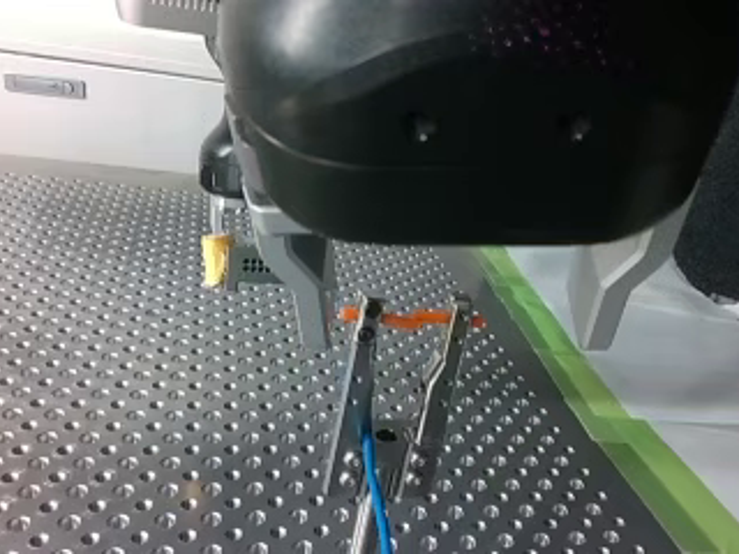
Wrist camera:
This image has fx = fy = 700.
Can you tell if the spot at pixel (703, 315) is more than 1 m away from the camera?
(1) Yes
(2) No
(2) No
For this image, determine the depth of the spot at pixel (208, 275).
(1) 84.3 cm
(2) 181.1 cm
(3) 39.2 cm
(3) 39.2 cm
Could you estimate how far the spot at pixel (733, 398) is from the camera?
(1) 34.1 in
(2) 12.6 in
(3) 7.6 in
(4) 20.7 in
(4) 20.7 in
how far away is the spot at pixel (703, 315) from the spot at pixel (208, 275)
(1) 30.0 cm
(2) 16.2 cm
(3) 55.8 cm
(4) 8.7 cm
(3) 55.8 cm
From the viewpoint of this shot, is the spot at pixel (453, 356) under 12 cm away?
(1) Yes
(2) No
(2) No
